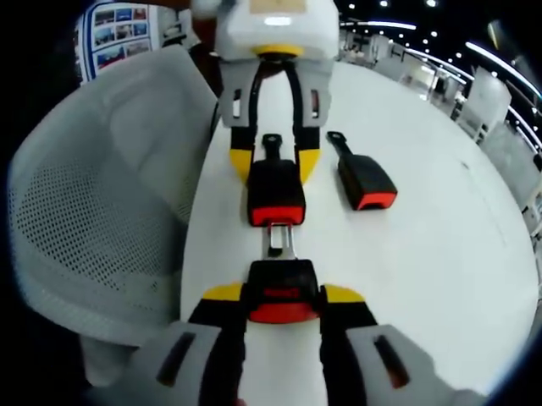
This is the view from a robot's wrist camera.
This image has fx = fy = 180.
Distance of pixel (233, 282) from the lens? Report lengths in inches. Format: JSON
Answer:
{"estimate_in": 5.3}
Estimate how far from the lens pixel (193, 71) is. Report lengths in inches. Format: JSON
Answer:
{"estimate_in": 9.6}
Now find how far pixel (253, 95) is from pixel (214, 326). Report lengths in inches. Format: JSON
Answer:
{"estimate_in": 6.5}
